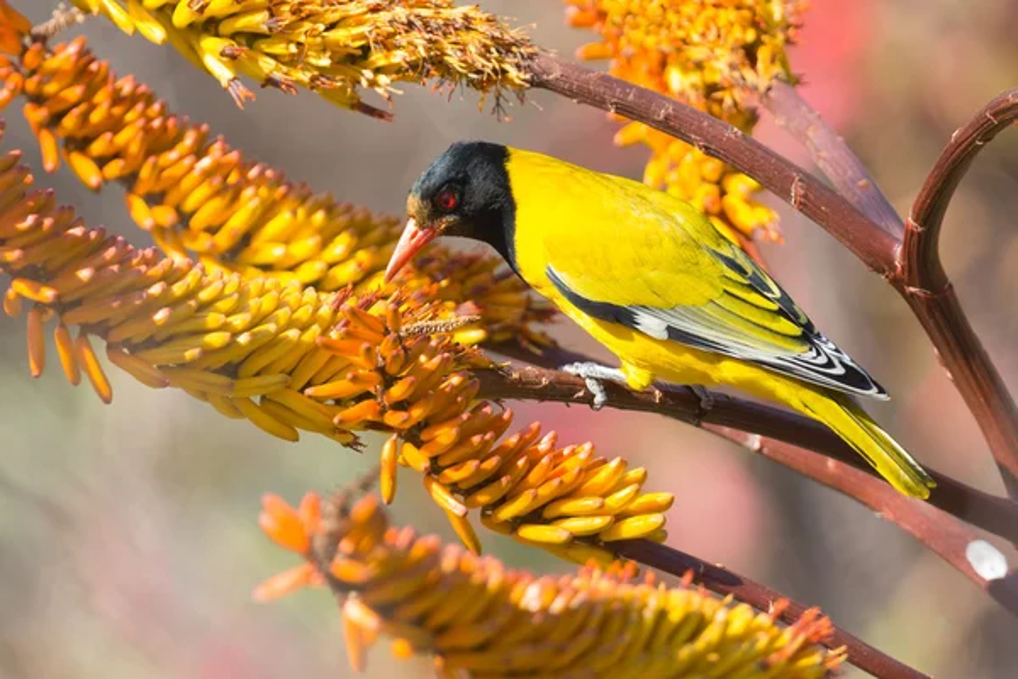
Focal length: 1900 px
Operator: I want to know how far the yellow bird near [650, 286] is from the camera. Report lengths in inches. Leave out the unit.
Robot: 23.5
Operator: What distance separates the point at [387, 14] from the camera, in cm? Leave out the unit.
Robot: 42.3
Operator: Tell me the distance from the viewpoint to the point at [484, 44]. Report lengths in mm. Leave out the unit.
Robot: 436
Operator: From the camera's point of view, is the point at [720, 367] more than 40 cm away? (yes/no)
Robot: Yes
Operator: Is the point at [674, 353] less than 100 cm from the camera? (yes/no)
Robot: Yes
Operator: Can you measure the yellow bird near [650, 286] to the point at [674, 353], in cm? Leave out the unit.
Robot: 2.8
